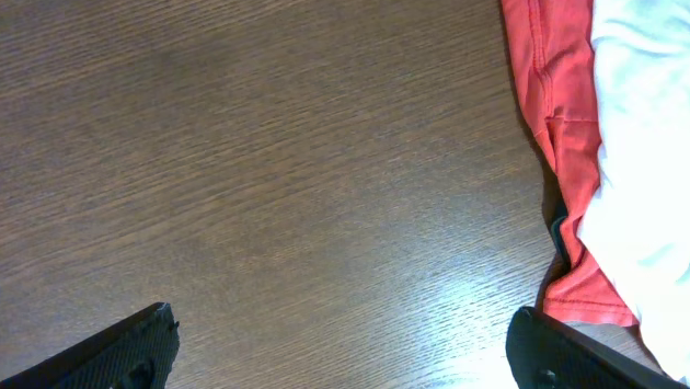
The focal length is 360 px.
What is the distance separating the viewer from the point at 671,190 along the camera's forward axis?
229 mm

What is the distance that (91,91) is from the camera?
0.199 m

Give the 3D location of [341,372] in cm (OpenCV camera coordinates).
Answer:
(-0.3, 11.9, 23.7)

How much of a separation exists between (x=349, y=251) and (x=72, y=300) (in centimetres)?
17.0

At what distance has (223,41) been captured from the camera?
205 mm

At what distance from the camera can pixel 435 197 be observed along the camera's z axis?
0.763 ft

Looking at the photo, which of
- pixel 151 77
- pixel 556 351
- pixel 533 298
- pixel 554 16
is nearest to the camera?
pixel 556 351

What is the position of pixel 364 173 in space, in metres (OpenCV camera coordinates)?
(0.012, -0.013, 0.225)

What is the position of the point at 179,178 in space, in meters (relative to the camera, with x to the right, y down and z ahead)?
(-0.099, -0.010, 0.210)

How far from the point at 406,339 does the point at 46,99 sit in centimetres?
26.3

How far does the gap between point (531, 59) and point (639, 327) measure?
203 mm

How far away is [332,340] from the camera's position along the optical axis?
23.4 cm

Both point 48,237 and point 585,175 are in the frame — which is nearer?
point 48,237

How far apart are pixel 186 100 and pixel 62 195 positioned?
91mm

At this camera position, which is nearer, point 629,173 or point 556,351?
point 556,351

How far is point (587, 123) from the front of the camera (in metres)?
0.233

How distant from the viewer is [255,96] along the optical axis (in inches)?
8.31

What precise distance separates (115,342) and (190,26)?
188mm

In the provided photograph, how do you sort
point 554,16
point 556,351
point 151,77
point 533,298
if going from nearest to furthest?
1. point 556,351
2. point 151,77
3. point 554,16
4. point 533,298

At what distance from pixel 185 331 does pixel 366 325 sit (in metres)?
0.115

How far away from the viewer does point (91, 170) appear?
0.668 feet

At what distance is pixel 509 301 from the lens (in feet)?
0.815

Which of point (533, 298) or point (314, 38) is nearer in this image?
point (314, 38)
